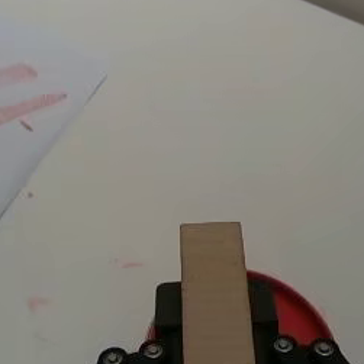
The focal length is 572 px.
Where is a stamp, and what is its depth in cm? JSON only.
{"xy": [215, 274], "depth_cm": 15.2}
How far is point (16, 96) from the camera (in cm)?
26.0
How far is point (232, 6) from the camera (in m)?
0.344
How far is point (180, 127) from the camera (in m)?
0.271
